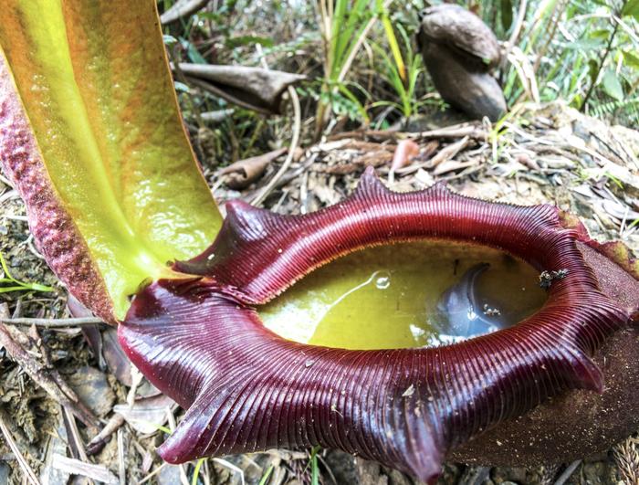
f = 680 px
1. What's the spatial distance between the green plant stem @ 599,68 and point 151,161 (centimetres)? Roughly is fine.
61 centimetres.
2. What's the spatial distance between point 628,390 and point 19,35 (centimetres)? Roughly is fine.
62 centimetres.
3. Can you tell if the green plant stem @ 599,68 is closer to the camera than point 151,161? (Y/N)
N.
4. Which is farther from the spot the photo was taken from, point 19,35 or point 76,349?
Point 76,349.
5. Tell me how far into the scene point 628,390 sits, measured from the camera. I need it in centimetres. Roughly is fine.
58 centimetres.
